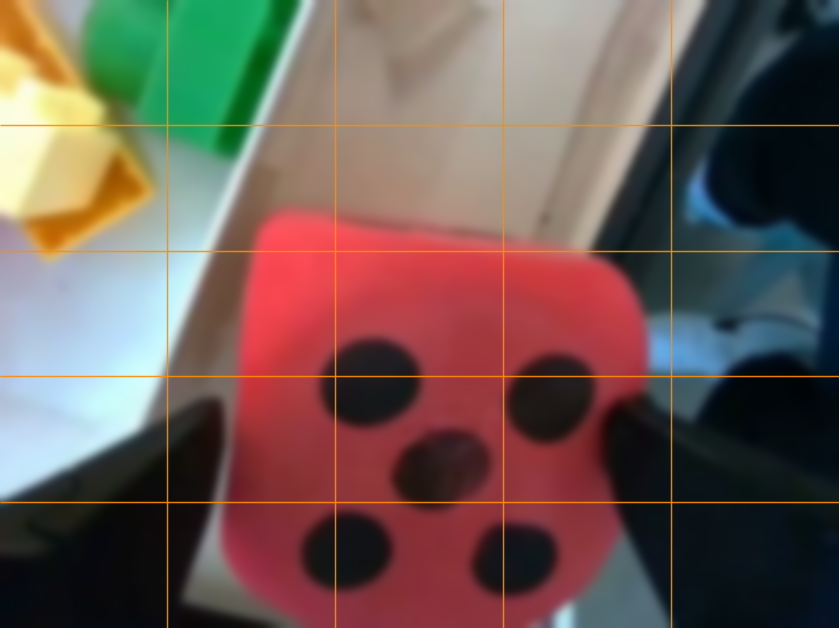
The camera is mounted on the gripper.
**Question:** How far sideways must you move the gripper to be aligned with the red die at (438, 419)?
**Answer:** Right by 0.004 m

